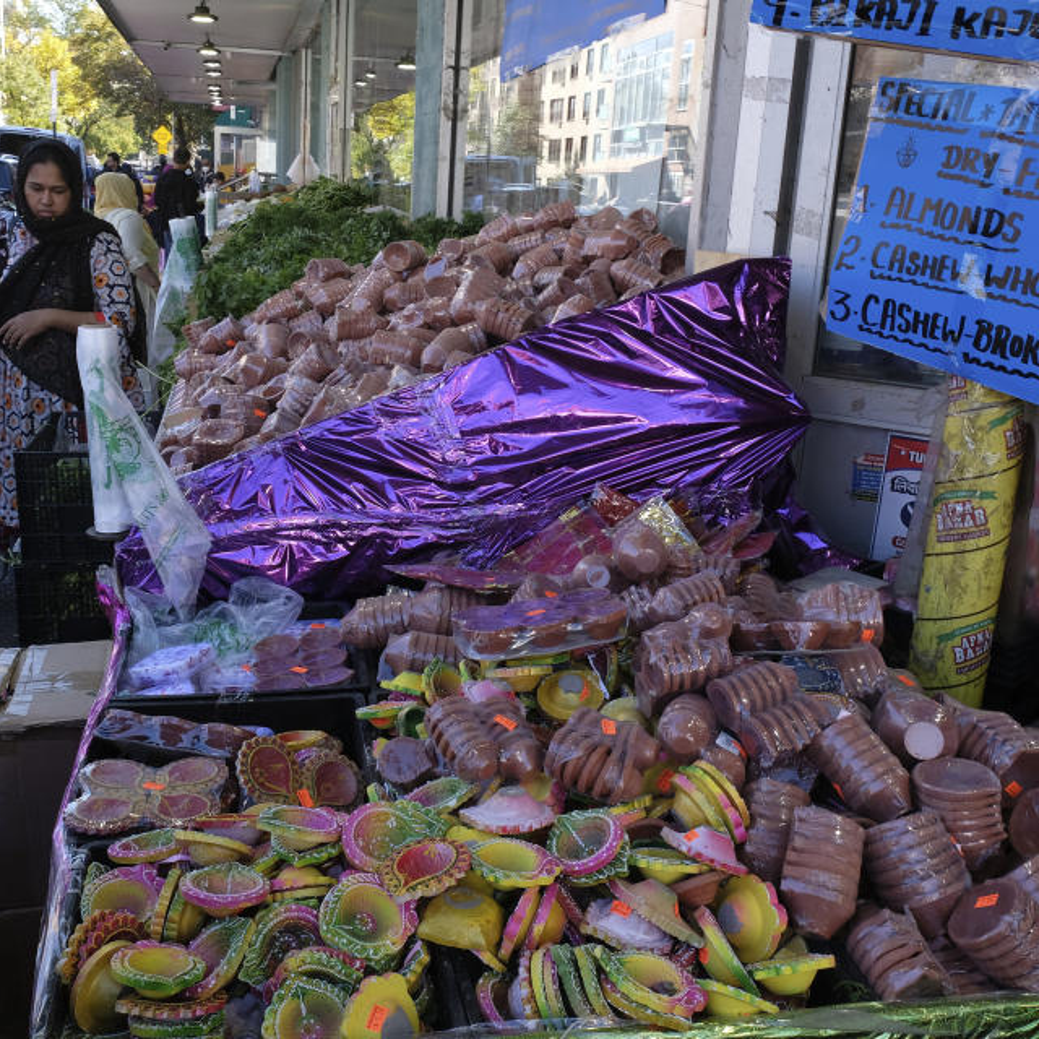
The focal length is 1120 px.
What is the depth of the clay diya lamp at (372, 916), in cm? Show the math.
Edge pixels: (325, 896), (408, 941)
True size ~ 15.2 cm
Apparent size = sqrt((408 - 325)**2 + (941 - 896)**2) = 94 px
Depth = focal length * true size / apparent size = 1120 * 15.2 / 94 = 181.1 cm
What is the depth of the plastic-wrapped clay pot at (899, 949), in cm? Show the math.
Edge pixels: (869, 909), (924, 998)
True size ~ 16.6 cm
Apparent size = sqrt((924 - 869)**2 + (998 - 909)**2) = 105 px
Depth = focal length * true size / apparent size = 1120 * 16.6 / 105 = 177.1 cm
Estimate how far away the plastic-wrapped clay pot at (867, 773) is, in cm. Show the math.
Edge pixels: (824, 728), (900, 816)
True size ~ 21.3 cm
Apparent size = sqrt((900 - 824)**2 + (816 - 728)**2) = 116 px
Depth = focal length * true size / apparent size = 1120 * 21.3 / 116 = 205.7 cm
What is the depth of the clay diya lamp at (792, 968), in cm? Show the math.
Edge pixels: (764, 992), (832, 955)
True size ~ 12.1 cm
Apparent size = sqrt((832 - 764)**2 + (992 - 955)**2) = 77 px
Depth = focal length * true size / apparent size = 1120 * 12.1 / 77 = 176.0 cm
